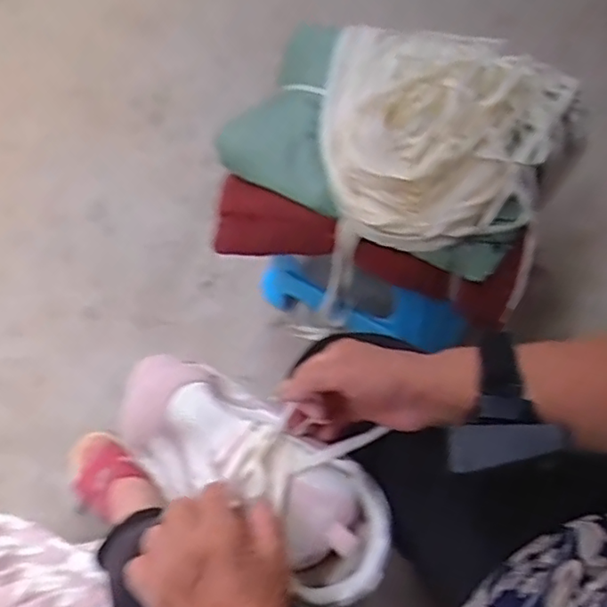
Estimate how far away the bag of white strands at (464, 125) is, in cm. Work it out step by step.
Opposite edges: (318, 132), (563, 132)
Real size ≈ 25.9 cm
Apparent size = 563 − 318 = 245 px
Focal length ≈ 620 px
Depth = focal length × real size / apparent size = 620 × 25.9 / 245 = 65.5 cm
